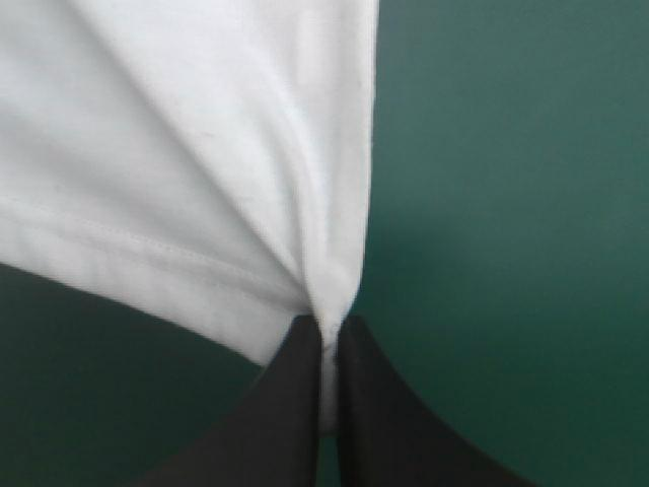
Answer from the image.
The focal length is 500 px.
Operator: Depth estimate for point (515, 240), please. [centimetres] Tell me briefly.
Robot: Estimated at 18.4 centimetres.
Operator: What distance separates point (598, 288) from point (515, 240) (centimetres)? Tell me briefly.
Robot: Roughly 3.6 centimetres.
Operator: From this vantage point, how far off is point (453, 143) (centimetres)? Tell me briefly.
Robot: It's about 18.1 centimetres away.
